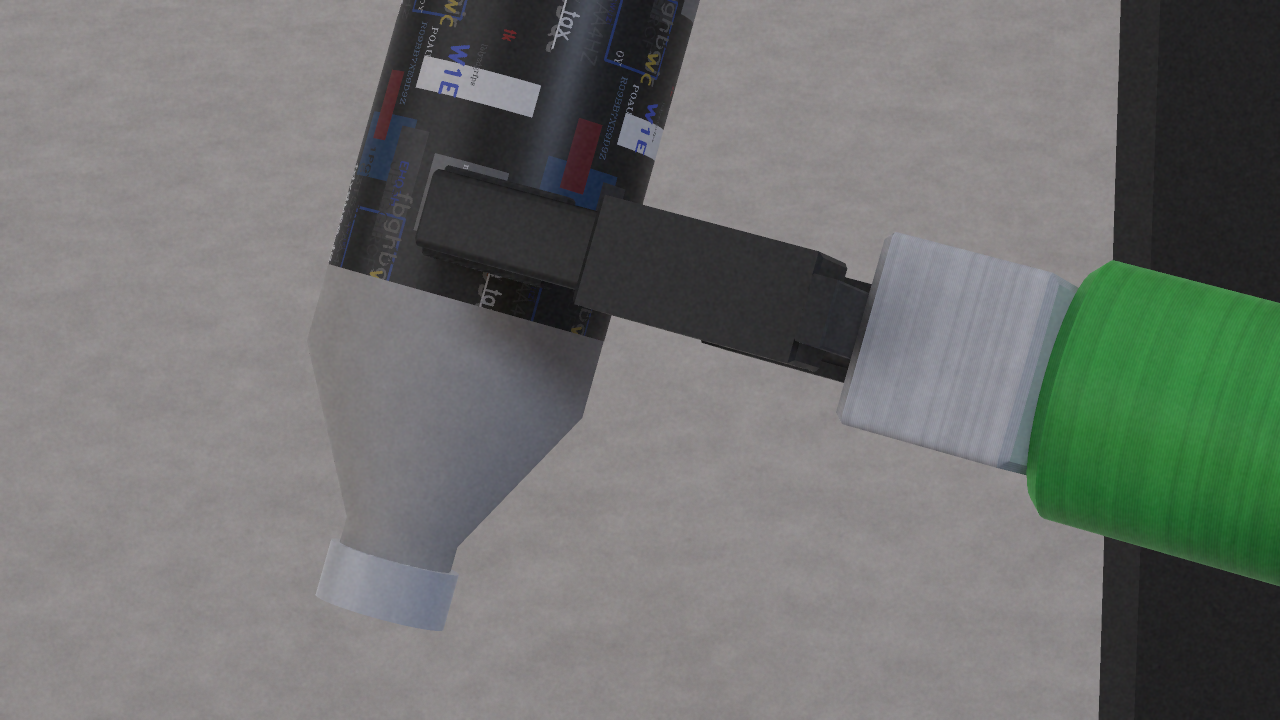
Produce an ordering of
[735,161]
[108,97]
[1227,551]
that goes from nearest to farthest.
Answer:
[1227,551] < [735,161] < [108,97]

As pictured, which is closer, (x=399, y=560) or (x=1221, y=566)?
(x=1221, y=566)

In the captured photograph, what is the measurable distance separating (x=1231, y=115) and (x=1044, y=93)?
8.250 feet

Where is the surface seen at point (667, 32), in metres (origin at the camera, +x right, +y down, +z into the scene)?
(0.006, -0.072, 0.696)

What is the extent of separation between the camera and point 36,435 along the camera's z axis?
3.165 m

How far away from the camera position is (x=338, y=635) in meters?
2.769

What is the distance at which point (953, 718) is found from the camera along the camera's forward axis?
260.6cm

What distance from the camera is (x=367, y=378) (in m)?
0.687

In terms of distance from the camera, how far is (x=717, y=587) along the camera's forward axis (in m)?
2.826

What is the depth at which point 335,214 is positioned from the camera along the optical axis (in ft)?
12.112

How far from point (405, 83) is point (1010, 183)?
10.044 ft

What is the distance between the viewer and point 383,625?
9.129ft

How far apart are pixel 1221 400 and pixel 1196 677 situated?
1.019 metres

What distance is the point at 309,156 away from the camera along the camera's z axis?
12.705 feet

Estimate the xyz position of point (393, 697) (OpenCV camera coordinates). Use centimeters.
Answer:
(-20.8, 28.5, 266.7)

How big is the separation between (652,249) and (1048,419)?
0.288 feet

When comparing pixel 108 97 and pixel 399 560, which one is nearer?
pixel 399 560
